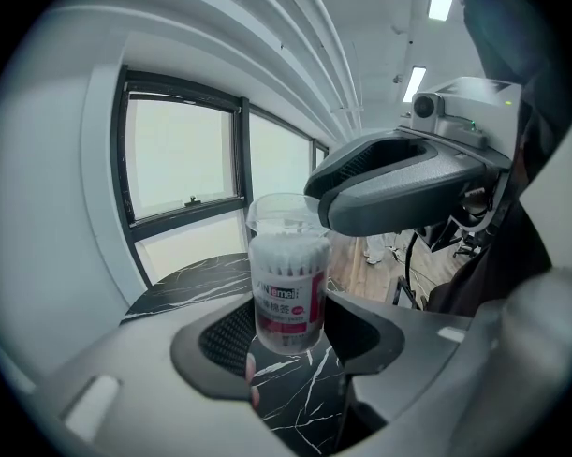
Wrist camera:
Input: Depth estimate for point (217, 121), please. Round it. Tell me briefly.
Output: 85 cm.
Input: Between point (299, 307) and point (232, 147), how much farther out is the latter? Round it. Tell me briefly.
Output: That's about 93 cm.
Input: Please determine how far apart point (359, 131) and point (232, 147) are. Round it. Tell me briefly.
Output: 261 cm
